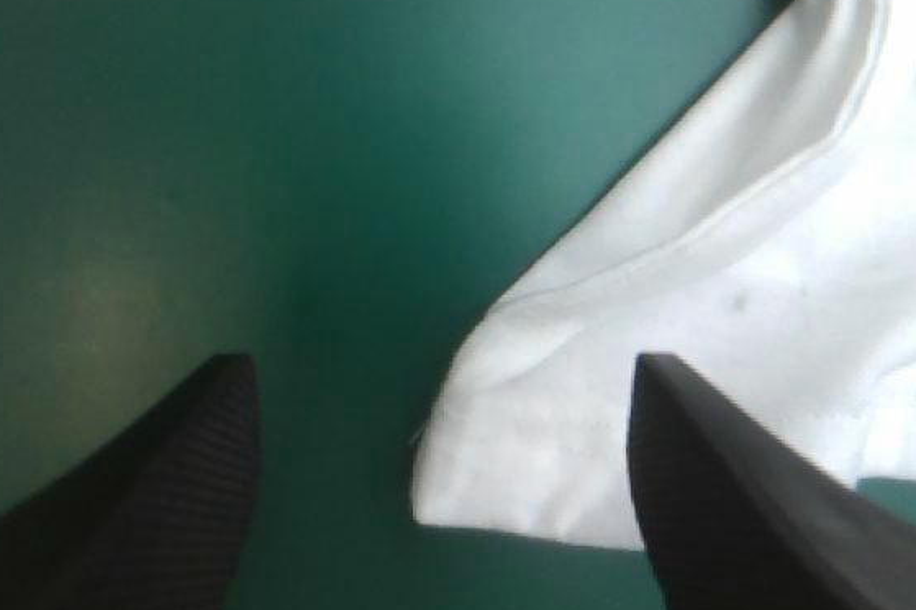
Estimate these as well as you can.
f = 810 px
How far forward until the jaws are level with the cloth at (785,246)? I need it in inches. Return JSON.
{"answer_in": 1.8}
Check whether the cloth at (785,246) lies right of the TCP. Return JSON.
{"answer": true}
